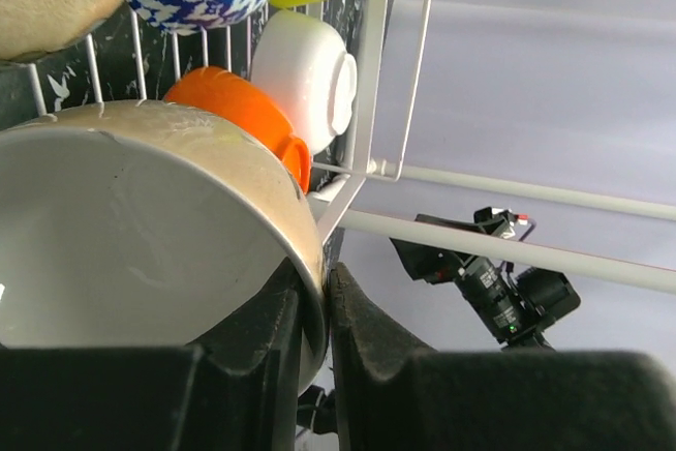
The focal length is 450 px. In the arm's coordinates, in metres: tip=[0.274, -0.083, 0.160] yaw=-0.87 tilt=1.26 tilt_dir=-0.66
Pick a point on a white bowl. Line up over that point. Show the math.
White bowl: at (121, 215)
Spot straight below the gripper: (172, 226)
Gap right in the image ≈ -0.003 m
Gap up in the image ≈ 0.003 m
Image right, in the arm's axes = (cos(yaw), sin(yaw)) = (cos(-0.87), sin(-0.87)) = (0.645, -0.764)
Image up, in the arm's axes = (-sin(yaw), cos(yaw)) = (0.764, 0.645)
Move = gap right × image right + gap up × image up = -0.003 × (0.645, -0.764) + 0.003 × (0.764, 0.645) = (0.000, 0.004) m
Goal = tip + move = (0.274, -0.083) + (0.000, 0.004) = (0.274, -0.079) m
Distance to move = √(0.000² + 0.004²) = 0.004 m
Lined up already (within 0.02 m)? 0.004 < 0.02, so yes
